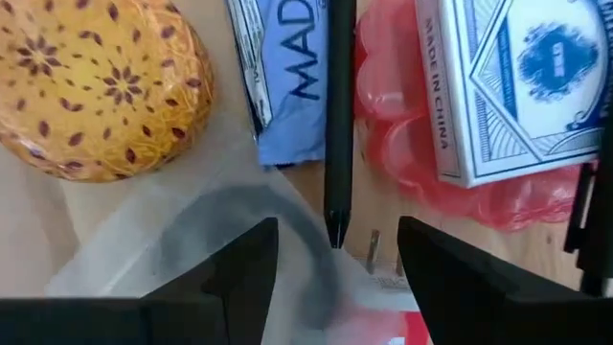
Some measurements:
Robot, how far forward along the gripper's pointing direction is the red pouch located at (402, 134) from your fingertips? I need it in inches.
0.6 inches
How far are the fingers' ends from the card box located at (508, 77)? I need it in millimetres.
71 millimetres
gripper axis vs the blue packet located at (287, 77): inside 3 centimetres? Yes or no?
No
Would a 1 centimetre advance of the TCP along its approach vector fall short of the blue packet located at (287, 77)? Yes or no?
Yes
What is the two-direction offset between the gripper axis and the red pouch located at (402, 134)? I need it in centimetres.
Right 2.4 centimetres; up 3.0 centimetres
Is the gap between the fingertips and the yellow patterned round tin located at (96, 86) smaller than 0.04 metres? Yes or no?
No
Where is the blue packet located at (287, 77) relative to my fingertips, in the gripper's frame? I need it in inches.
Left 0.7 inches; up 2.0 inches; forward 0.9 inches
